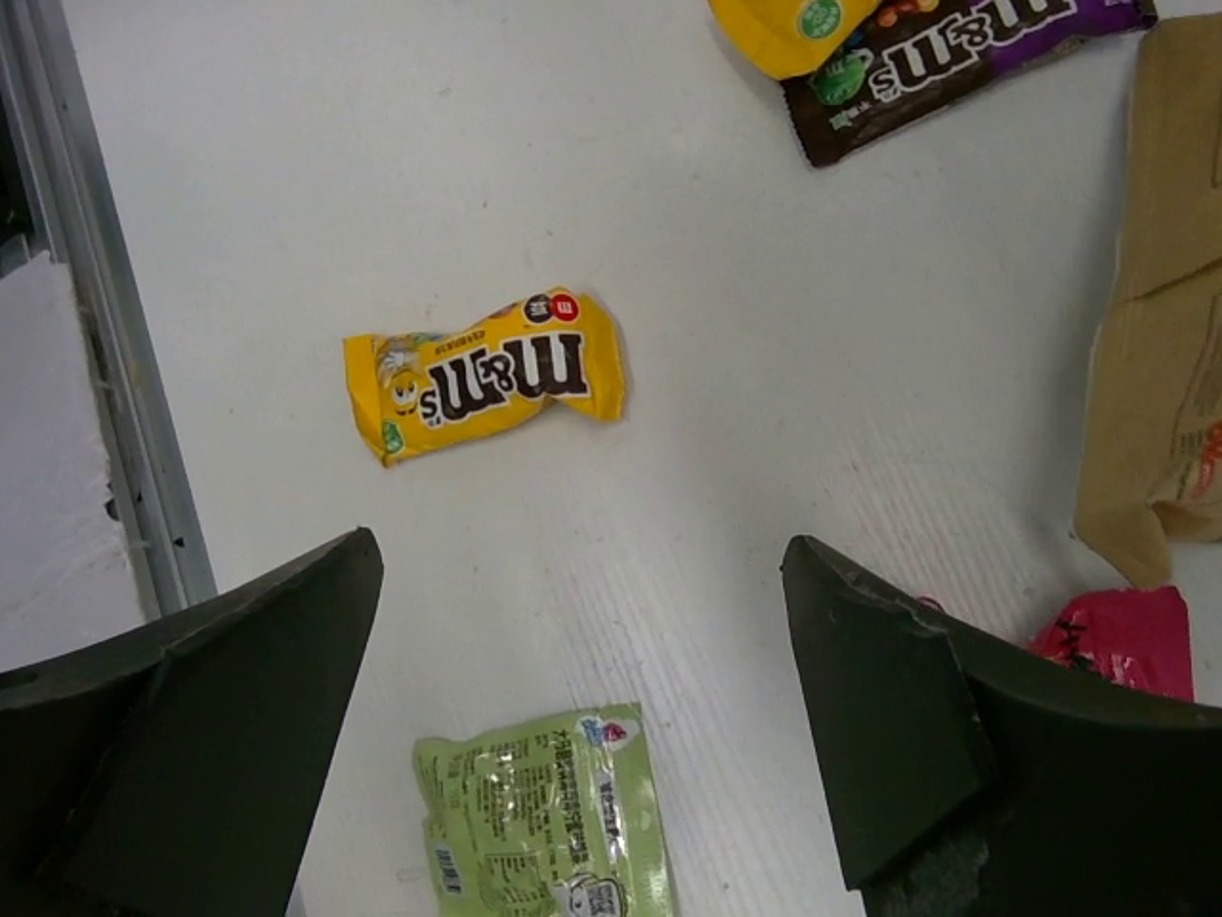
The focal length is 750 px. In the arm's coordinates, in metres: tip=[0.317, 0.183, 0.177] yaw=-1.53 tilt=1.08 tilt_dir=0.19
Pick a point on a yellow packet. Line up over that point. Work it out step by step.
Yellow packet: at (426, 392)
Spot straight below the gripper: (699, 576)
Gap right in the image ≈ -0.115 m
Gap up in the image ≈ 0.078 m
Image right, in the arm's axes = (cos(yaw), sin(yaw)) = (cos(-1.53), sin(-1.53)) = (0.041, -0.999)
Image up, in the arm's axes = (-sin(yaw), cos(yaw)) = (0.999, 0.041)
Move = gap right × image right + gap up × image up = -0.115 × (0.041, -0.999) + 0.078 × (0.999, 0.041) = (0.073, 0.118) m
Goal = tip + move = (0.317, 0.183) + (0.073, 0.118) = (0.390, 0.301) m
Length of the move = √(0.073² + 0.118²) = 0.139 m
Lined up before the move (within 0.02 m)? 0.139 ≥ 0.02, so no
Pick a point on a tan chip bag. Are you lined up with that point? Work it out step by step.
Tan chip bag: at (1152, 463)
Spot straight below the gripper: (699, 576)
Gap right in the image ≈ 0.132 m
Gap up in the image ≈ 0.028 m
Image right, in the arm's axes = (cos(yaw), sin(yaw)) = (cos(-1.53), sin(-1.53)) = (0.041, -0.999)
Image up, in the arm's axes = (-sin(yaw), cos(yaw)) = (0.999, 0.041)
Move = gap right × image right + gap up × image up = 0.132 × (0.041, -0.999) + 0.028 × (0.999, 0.041) = (0.033, -0.131) m
Goal = tip + move = (0.317, 0.183) + (0.033, -0.131) = (0.350, 0.052) m
Length of the move = √(0.033² + (-0.131)²) = 0.135 m
Lined up (within 0.02 m)? 0.135 ≥ 0.02, so no
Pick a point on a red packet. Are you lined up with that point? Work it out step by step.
Red packet: at (1121, 635)
Spot straight below the gripper: (699, 576)
Gap right in the image ≈ 0.142 m
Gap up in the image ≈ -0.019 m
Image right, in the arm's axes = (cos(yaw), sin(yaw)) = (cos(-1.53), sin(-1.53)) = (0.041, -0.999)
Image up, in the arm's axes = (-sin(yaw), cos(yaw)) = (0.999, 0.041)
Move = gap right × image right + gap up × image up = 0.142 × (0.041, -0.999) + (-0.019) × (0.999, 0.041) = (-0.013, -0.143) m
Goal = tip + move = (0.317, 0.183) + (-0.013, -0.143) = (0.304, 0.040) m
Length of the move = √((-0.013)² + (-0.143)²) = 0.144 m
Lined up (within 0.02 m)? 0.144 ≥ 0.02, so no
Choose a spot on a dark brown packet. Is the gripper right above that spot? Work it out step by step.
Dark brown packet: at (919, 56)
Spot straight below the gripper: (699, 576)
Gap right in the image ≈ 0.092 m
Gap up in the image ≈ 0.201 m
Image right, in the arm's axes = (cos(yaw), sin(yaw)) = (cos(-1.53), sin(-1.53)) = (0.041, -0.999)
Image up, in the arm's axes = (-sin(yaw), cos(yaw)) = (0.999, 0.041)
Move = gap right × image right + gap up × image up = 0.092 × (0.041, -0.999) + 0.201 × (0.999, 0.041) = (0.205, -0.084) m
Goal = tip + move = (0.317, 0.183) + (0.205, -0.084) = (0.522, 0.099) m
Length of the move = √(0.205² + (-0.084)²) = 0.222 m
Lined up (within 0.02 m)? 0.222 ≥ 0.02, so no
